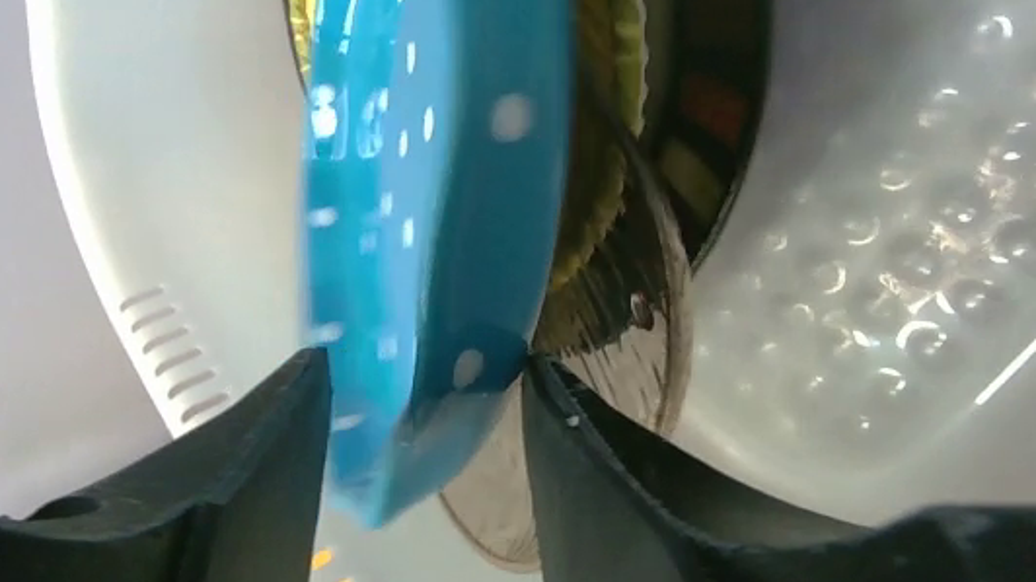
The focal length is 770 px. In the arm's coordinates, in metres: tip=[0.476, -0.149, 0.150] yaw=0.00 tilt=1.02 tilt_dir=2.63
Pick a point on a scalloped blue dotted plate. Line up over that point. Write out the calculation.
Scalloped blue dotted plate: pixel (441, 74)
Going straight down, the gripper lands at: (802, 218)
Offset right in the image ≈ 0.015 m (measured in the arm's xy plane; from this camera angle, the point appears left of the landing spot)
Offset up in the image ≈ 0.059 m
Image right, in the arm's axes = (cos(yaw), sin(yaw)) = (cos(0.00), sin(0.00)) = (1.000, 0.000)
Image up, in the arm's axes = (-sin(yaw), cos(yaw)) = (0.000, 1.000)
Move = offset right × image right + offset up × image up = 0.015 × (1.000, 0.000) + 0.059 × (0.000, 1.000) = (0.015, 0.059) m
New position = tip + move = (0.476, -0.149) + (0.015, 0.059) = (0.491, -0.090) m
Distance to move = √(0.015² + 0.059²) = 0.061 m
Lined up before the move (within 0.02 m)? 0.061 ≥ 0.02, so no
